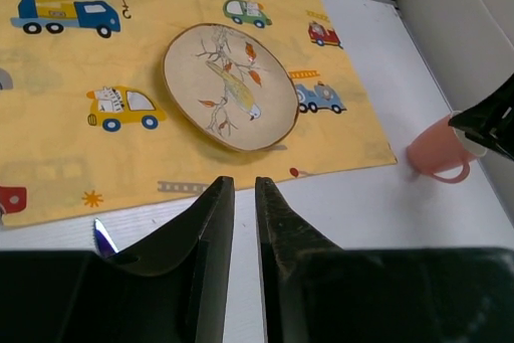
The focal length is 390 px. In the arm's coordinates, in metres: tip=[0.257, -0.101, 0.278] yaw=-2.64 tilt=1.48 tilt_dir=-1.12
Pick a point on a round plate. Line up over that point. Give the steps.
Round plate: pixel (227, 81)
Where the gripper would land: (108, 304)
Gap right in the picture: about 0.098 m
Gap up in the picture: about 0.293 m
Picture right, in the arm's axes = (cos(yaw), sin(yaw)) = (cos(-2.64), sin(-2.64)) = (-0.877, -0.481)
Picture up, in the arm's axes = (-sin(yaw), cos(yaw)) = (0.481, -0.877)
Move = gap right * picture right + gap up * picture up = 0.098 * (-0.877, -0.481) + 0.293 * (0.481, -0.877) = (0.055, -0.304) m
New position = tip + move = (0.257, -0.101) + (0.055, -0.304) = (0.312, -0.405) m
Distance to move = sqrt(0.055^2 + (-0.304)^2) = 0.309 m
Already lined up (within 0.02 m)? 0.309 >= 0.02, so no
